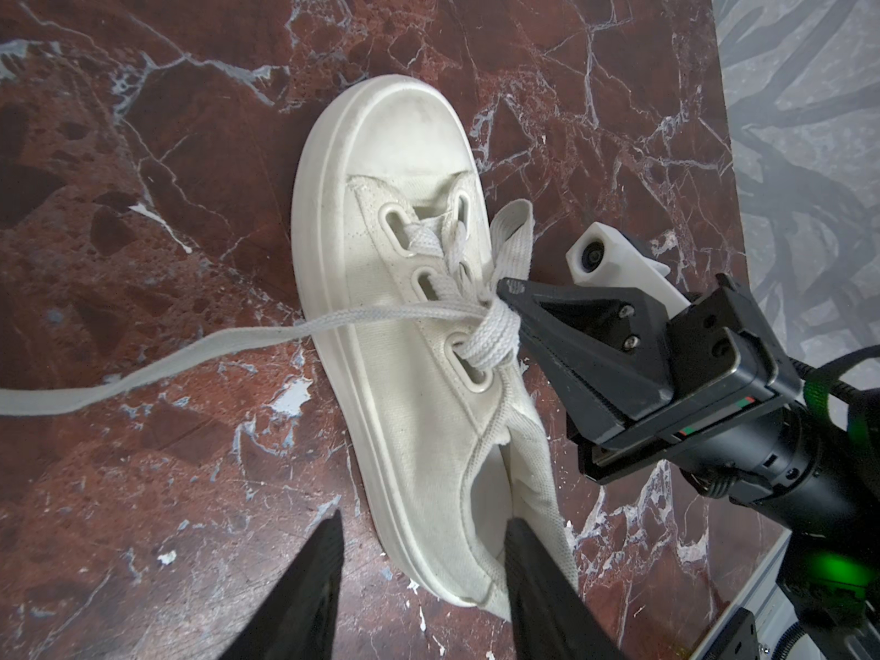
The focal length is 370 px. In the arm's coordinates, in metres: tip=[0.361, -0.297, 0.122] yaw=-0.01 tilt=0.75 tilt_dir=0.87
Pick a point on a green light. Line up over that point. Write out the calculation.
Green light: at (833, 570)
Spot straight below the gripper: (308, 454)
Error right in the picture ≈ 0.212 m
Error up in the picture ≈ -0.050 m
Picture right, in the arm's axes = (cos(yaw), sin(yaw)) = (cos(-0.01), sin(-0.01)) = (1.000, -0.010)
Picture up, in the arm's axes = (-sin(yaw), cos(yaw)) = (0.010, 1.000)
Move = error right × picture right + error up × picture up = 0.212 × (1.000, -0.010) + (-0.050) × (0.010, 1.000) = (0.211, -0.052) m
Target = tip + move = (0.361, -0.297) + (0.211, -0.052) = (0.572, -0.349) m
Length of the move = √(0.211² + (-0.052)²) = 0.217 m
Lined up to begin with (within 0.02 m)? 0.217 ≥ 0.02, so no
